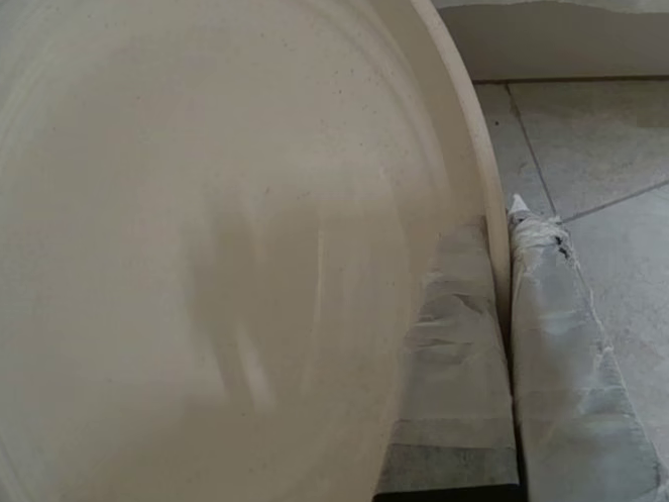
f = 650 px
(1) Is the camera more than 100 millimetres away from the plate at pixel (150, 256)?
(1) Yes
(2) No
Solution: 1
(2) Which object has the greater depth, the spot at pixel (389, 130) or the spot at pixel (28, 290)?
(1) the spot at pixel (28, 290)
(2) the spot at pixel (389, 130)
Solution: 1
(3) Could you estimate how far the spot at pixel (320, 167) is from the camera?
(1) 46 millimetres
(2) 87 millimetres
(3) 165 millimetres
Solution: 3
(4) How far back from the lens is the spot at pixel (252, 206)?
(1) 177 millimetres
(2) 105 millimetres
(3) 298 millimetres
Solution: 1
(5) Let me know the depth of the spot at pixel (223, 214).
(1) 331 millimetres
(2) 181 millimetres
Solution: 2
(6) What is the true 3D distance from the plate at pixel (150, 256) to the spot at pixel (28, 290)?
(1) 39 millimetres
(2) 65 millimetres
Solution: 1
